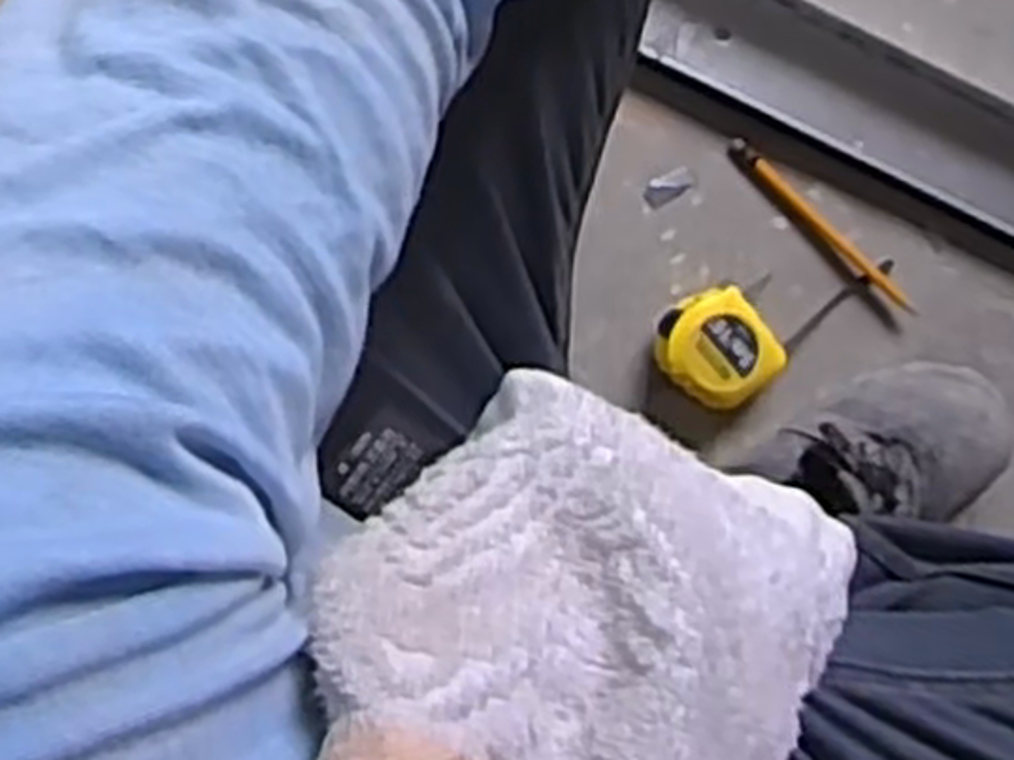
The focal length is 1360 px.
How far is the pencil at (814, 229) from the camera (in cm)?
89.7
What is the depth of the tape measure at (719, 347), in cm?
88.3
